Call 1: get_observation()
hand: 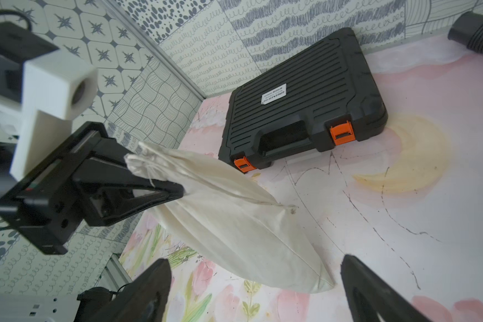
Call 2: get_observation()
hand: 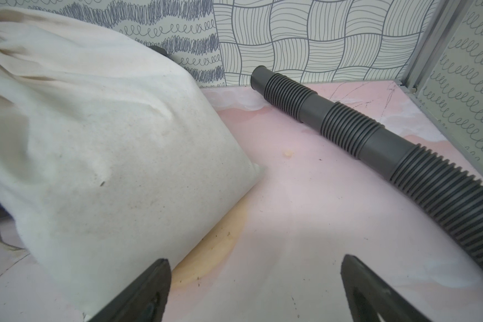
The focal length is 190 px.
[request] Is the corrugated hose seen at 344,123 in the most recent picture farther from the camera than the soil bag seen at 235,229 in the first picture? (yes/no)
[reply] yes
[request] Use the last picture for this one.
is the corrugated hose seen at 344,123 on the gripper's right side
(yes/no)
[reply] yes
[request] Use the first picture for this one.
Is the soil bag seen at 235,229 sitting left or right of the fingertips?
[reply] left
